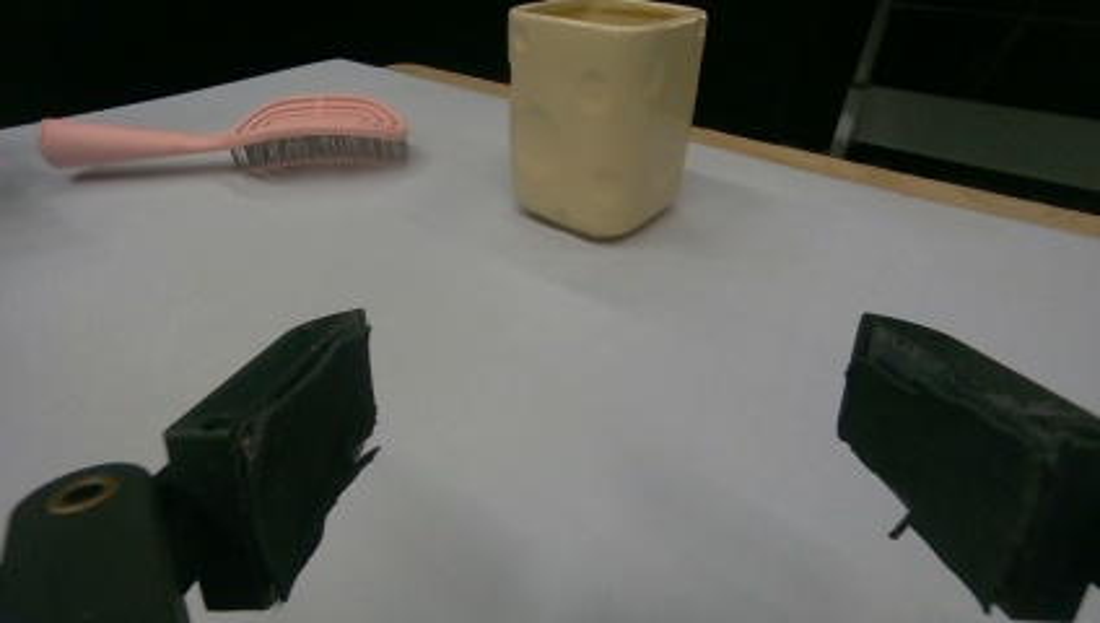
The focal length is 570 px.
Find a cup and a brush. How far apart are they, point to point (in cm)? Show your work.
Cup: at (603, 118), depth ≈ 27.0 cm
Brush: at (263, 136), depth ≈ 37.1 cm
Offset across the image ≈ 21.6 cm
Depth offset = 37.1 − 27.0 = 10.1 cm
Straight-line distance = √(offset across the image² + depth offset²) = √(21.6² + 10.1²) = 23.8 cm
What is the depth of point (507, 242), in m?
0.32
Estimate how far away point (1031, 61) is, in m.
1.34
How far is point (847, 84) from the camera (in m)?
1.51
